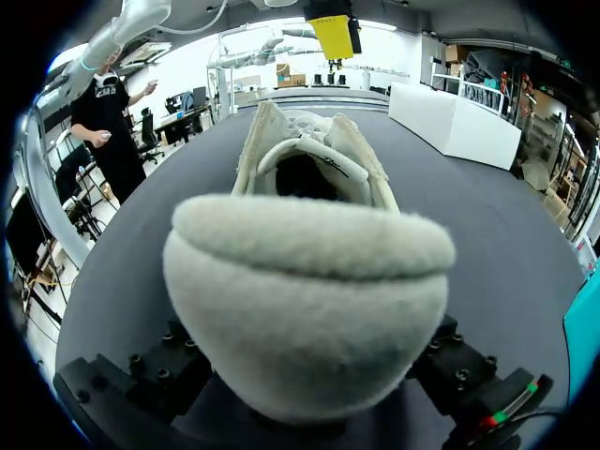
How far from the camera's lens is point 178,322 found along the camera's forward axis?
61 millimetres

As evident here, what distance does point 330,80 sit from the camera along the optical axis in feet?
9.646

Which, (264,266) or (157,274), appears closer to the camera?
(264,266)

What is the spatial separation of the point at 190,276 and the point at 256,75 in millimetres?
4727

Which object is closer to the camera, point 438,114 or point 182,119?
point 438,114

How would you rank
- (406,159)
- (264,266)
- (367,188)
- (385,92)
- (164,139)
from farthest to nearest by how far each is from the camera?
1. (164,139)
2. (385,92)
3. (406,159)
4. (367,188)
5. (264,266)

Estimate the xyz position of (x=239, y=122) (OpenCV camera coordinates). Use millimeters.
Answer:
(-261, -379, 578)

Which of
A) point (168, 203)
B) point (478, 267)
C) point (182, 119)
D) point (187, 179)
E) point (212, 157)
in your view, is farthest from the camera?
point (182, 119)

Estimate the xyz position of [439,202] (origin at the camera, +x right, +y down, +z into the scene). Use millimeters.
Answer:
(165, -37, 221)

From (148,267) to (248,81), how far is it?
184.34 inches

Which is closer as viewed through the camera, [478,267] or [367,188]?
[367,188]

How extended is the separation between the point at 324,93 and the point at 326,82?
8.070 feet

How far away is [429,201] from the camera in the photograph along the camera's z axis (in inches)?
8.76

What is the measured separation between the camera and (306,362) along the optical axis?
41 millimetres

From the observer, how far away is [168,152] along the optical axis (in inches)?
116.00

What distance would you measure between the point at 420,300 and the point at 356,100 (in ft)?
4.297

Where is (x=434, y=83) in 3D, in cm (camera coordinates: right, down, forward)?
(276.0, -337.0, 292.2)

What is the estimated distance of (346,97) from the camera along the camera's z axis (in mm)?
1161

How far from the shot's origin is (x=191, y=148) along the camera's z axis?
1.375ft

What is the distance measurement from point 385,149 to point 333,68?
2114mm

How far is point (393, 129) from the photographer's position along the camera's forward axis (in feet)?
1.530

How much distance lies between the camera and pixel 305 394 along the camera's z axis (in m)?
0.043

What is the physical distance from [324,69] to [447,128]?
400.1 centimetres
